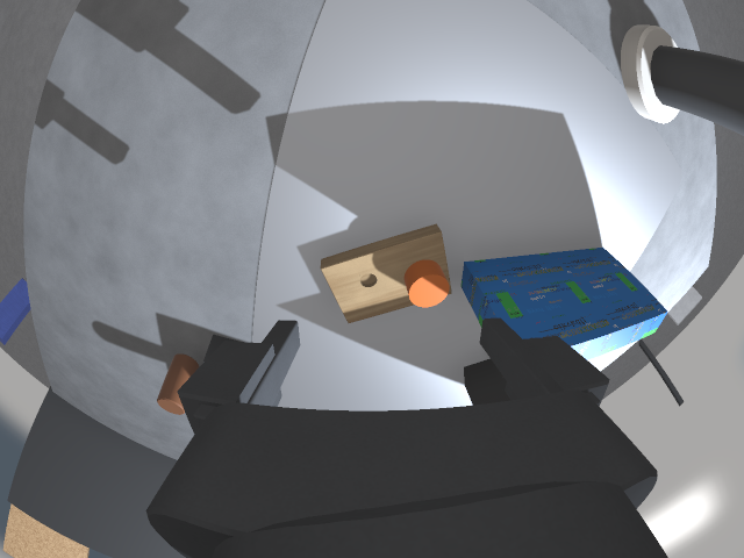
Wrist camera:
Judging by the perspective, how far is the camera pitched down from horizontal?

53 degrees

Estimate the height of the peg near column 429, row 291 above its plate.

1.8 centimeters

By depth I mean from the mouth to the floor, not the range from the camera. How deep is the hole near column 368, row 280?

0.4 centimeters

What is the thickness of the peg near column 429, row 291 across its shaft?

2.9 centimeters

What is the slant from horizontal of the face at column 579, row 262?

90 degrees

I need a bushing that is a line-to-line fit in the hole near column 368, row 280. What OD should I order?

1.3 centimeters

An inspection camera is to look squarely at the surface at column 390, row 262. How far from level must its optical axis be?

90 degrees

